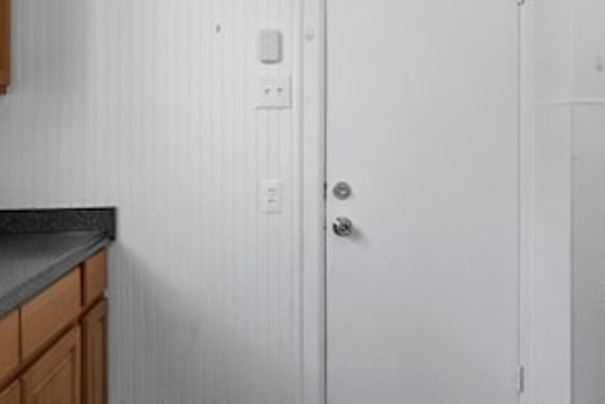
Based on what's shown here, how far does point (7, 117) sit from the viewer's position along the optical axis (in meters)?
2.37

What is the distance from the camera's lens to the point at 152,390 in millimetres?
2520

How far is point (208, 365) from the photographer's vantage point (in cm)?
250

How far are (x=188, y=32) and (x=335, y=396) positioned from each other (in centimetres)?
147

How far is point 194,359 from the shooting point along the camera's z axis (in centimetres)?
250

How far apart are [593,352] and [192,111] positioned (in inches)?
65.0

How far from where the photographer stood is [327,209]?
2409mm

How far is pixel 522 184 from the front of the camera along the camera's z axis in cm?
236

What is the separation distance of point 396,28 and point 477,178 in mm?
666

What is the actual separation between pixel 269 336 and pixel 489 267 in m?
0.88

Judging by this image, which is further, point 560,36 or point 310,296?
point 310,296

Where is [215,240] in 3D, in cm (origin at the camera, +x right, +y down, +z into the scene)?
(-30, 13, 243)

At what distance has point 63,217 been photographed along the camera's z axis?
2.41m

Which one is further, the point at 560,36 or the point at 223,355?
the point at 223,355

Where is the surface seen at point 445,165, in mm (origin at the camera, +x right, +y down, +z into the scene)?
(564, -141, 2365)

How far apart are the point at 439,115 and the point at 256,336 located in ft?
3.52

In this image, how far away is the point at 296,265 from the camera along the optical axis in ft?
7.98

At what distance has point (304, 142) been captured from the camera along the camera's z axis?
2.36 metres

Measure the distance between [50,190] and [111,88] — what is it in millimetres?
411

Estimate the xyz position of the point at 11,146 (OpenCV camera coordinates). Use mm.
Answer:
(-988, -213, 2389)
